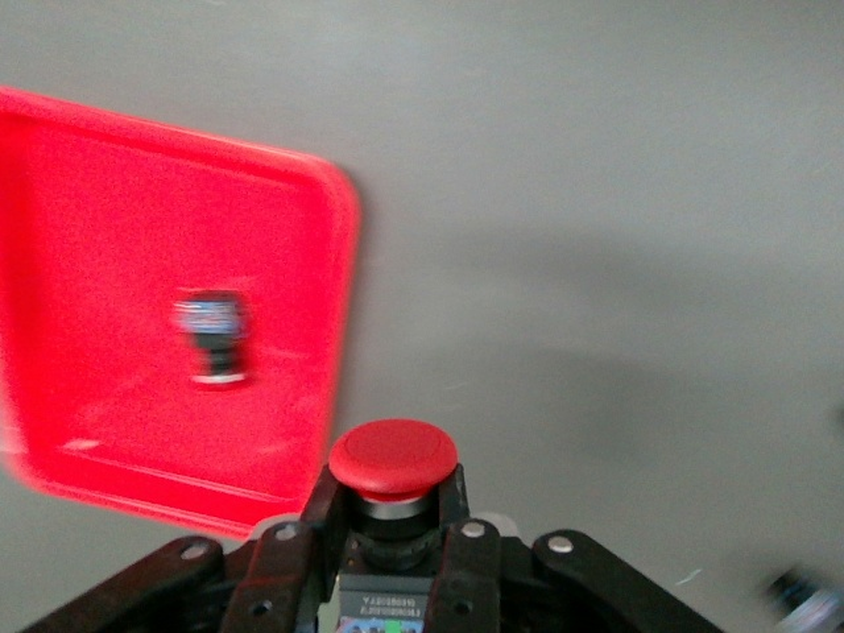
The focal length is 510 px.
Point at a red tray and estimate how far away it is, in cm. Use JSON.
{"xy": [129, 214], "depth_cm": 37.0}
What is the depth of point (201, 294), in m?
0.376
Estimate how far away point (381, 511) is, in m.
0.149
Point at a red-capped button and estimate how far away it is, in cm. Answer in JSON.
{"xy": [391, 460], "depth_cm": 15.3}
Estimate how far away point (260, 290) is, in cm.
38.3
